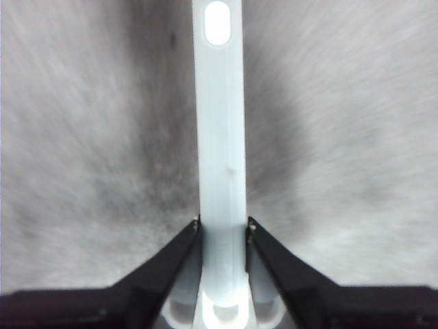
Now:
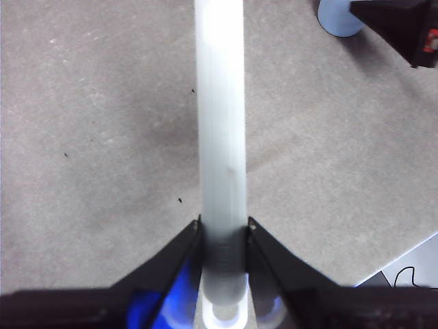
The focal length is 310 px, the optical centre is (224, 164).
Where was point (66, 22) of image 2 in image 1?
out of view
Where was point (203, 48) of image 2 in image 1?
moved
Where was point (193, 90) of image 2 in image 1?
[174, 43]
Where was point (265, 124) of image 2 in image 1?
[316, 149]
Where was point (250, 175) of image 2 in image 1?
hidden
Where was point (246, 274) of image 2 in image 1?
moved
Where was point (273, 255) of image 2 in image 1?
on the gripper
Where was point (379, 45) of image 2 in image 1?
out of view
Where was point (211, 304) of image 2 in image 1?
moved
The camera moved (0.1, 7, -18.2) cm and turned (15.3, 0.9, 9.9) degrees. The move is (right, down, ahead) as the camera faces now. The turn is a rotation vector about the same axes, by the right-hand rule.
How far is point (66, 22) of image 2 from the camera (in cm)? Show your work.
Match in image 1: out of view, so can't triangulate
Estimated depth ≈ 35.7 cm
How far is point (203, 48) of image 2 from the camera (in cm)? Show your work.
Match in image 1: it moved, so can't triangulate
Estimated depth ≈ 10.9 cm
